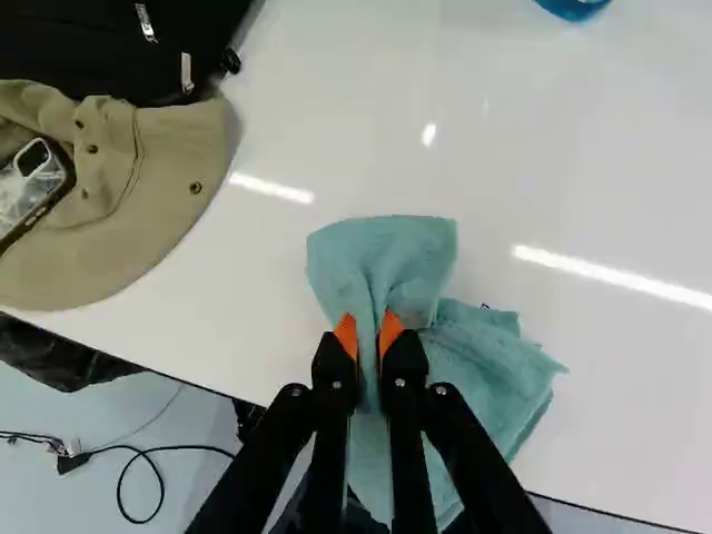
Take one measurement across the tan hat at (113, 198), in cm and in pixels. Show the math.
True size: about 17.7 cm
Edge pixels: (113, 100), (113, 293)
Size in the image = 293 - 100 = 193 px
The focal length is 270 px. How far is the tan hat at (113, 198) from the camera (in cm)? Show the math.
Distance = focal length * true size / size in the image = 270 * 17.7 / 193 = 24.8 cm
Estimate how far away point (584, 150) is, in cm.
24.2
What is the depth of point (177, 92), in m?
0.254
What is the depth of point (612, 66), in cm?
26.2
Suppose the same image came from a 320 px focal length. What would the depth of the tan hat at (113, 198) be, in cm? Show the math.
Distance = focal length * true size / size in the image = 320 * 17.7 / 193 = 29.3 cm
